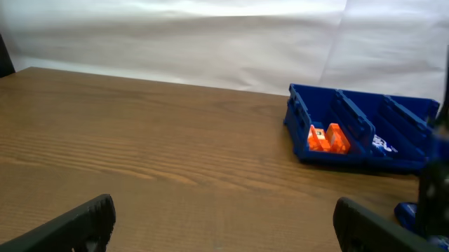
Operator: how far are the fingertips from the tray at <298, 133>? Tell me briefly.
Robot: 0.319 m away.
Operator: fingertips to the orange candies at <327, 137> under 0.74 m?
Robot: Yes
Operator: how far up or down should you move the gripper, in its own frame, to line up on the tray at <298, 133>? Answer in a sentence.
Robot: The up/down offset of the tray at <298, 133> from the tool axis, in the gripper frame, is 0.108 m down.
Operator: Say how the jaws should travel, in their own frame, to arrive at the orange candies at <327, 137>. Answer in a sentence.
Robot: You'd move 0.177 m right, 0.126 m down and 0.298 m forward.
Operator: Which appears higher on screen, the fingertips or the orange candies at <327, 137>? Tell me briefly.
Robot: The orange candies at <327, 137> is higher in the camera image.
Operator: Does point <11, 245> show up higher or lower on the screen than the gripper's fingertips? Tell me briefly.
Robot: In the shot, point <11, 245> appears lower than the gripper's fingertips.
